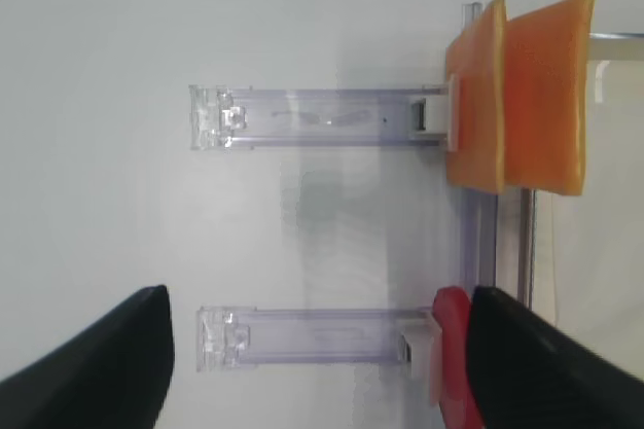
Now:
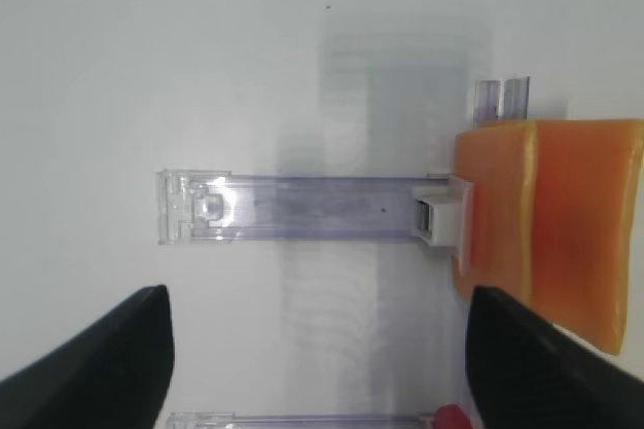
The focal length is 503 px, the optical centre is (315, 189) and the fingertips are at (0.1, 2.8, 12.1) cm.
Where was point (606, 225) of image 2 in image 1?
[565, 83]
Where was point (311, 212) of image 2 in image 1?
[322, 122]
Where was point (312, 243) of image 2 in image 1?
[323, 150]
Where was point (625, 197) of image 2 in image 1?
[579, 56]
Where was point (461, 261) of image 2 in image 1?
[450, 146]
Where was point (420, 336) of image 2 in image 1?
[419, 235]
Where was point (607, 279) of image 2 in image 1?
[567, 128]
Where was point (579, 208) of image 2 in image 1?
[544, 76]
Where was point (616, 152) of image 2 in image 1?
[571, 23]
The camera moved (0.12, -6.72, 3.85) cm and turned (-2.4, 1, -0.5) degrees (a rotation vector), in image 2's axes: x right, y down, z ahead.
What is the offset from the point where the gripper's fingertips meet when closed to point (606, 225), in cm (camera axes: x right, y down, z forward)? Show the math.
Same point in image 1: (565, 83)
Lens distortion: small
With the camera's turn undone = (565, 83) rotated by (2.4, -1, 0.5) degrees = (557, 64)
Shift in y = 64 - 225 = -161 px
Pixels from centre = 64 - 189 = -125 px
Depth = (focal length * move down - pixels from centre * move ahead) / shift = (503 * (-6.72) - (-125) * 3.85) / (-161) = (-3380.16 - (-481.25)) / (-161) = -2898.91 / (-161) = 18.0 cm
Right of the camera = (x - centre x) * depth / focal length = (606 - 315) * 18.0 / 503 = 10.4 cm
Down from the camera = (y - centre y) * depth / focal length = (225 - 189) * 18.0 / 503 = 1.3 cm
Offset = (right, down, depth) - fingertips = (10.4, 1.3, 18.0) - (0.1, 2.8, 12.1) = (10.3, -1.5, 5.9) cm
Between the fingers? no
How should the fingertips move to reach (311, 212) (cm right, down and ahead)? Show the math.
Same point in image 1: (322, 122)
Lens distortion: small
With the camera's turn undone = (322, 122) rotated by (2.4, -1, 0.5) degrees = (314, 100)
Shift in y = 100 - 212 = -112 px
Pixels from centre = 100 - 189 = -89 px
Depth = (focal length * move down - pixels from centre * move ahead) / shift = (503 * (-6.72) - (-89) * 3.85) / (-112) = (-3380.16 - (-342.65)) / (-112) = -3037.51 / (-112) = 27.1 cm
Right of the camera = (x - centre x) * depth / focal length = (311 - 315) * 27.1 / 503 = -0.2 cm
Down from the camera = (y - centre y) * depth / focal length = (212 - 189) * 27.1 / 503 = 1.2 cm
Offset = (right, down, depth) - fingertips = (-0.2, 1.2, 27.1) - (0.1, 2.8, 12.1) = (-0.3, -1.6, 15.0) cm
Between the fingers? no
